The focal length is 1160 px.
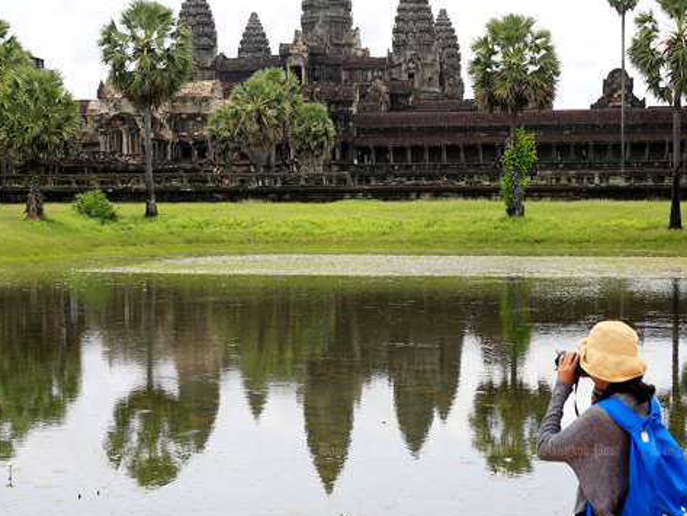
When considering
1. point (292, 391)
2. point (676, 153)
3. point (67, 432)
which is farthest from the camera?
point (676, 153)

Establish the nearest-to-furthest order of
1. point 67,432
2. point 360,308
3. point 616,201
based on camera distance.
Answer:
point 67,432
point 360,308
point 616,201

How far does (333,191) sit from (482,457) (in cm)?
5413

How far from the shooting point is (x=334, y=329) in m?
19.3

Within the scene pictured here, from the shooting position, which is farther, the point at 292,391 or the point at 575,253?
the point at 575,253

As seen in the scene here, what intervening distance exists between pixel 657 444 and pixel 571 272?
26692mm

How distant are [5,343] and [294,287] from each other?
10.3 metres

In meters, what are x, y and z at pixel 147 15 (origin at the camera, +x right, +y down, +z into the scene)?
(-8.81, -10.91, 52.41)

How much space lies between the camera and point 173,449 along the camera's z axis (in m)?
10.8

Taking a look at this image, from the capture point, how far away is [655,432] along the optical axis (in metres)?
5.13

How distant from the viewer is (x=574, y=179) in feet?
221

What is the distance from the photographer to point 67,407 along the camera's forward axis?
1279 centimetres

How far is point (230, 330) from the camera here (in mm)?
19239

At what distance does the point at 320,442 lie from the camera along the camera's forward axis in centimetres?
1104

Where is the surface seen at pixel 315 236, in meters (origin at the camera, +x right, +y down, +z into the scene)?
(-1.12, -0.88, 47.00)

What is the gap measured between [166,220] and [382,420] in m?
39.6

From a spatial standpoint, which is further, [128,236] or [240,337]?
[128,236]

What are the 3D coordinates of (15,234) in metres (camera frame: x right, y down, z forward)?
(-11.88, -0.84, 42.18)

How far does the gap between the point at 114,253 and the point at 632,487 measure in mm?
38130

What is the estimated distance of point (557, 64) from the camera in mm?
51316

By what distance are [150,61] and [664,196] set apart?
2739cm

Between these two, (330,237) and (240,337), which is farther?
(330,237)

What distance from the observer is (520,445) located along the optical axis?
35.8 ft
